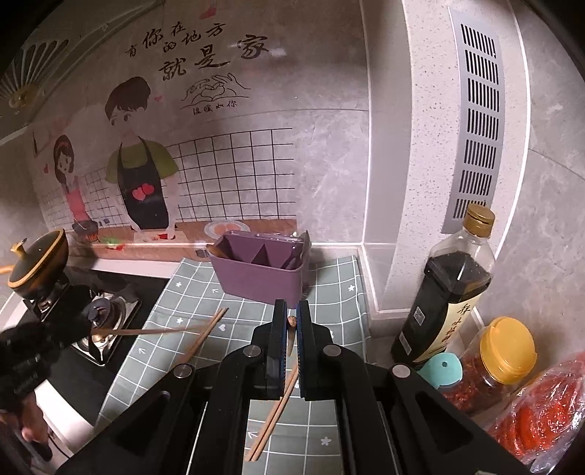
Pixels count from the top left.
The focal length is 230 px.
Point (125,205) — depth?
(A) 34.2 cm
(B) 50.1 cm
(B)
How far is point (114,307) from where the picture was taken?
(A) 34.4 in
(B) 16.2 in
(B)
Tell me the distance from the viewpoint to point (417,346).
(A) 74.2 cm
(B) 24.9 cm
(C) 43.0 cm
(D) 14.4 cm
(B)
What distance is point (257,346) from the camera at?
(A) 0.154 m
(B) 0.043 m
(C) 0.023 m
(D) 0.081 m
(D)
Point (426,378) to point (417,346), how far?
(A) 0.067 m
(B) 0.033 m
(A)
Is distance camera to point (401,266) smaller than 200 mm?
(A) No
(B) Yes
(A)
